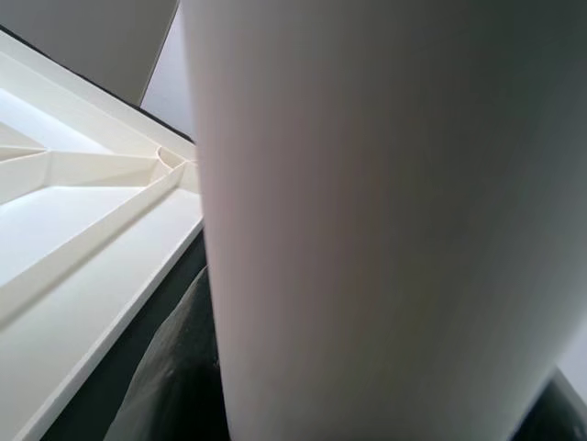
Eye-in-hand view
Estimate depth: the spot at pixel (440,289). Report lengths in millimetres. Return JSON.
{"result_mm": 56}
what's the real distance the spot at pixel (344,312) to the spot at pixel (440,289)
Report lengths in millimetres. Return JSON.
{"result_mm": 15}
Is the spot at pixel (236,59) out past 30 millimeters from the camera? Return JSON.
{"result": true}
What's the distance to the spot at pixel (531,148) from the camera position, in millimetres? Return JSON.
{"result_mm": 49}
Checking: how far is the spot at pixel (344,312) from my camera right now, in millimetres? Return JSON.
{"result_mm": 58}
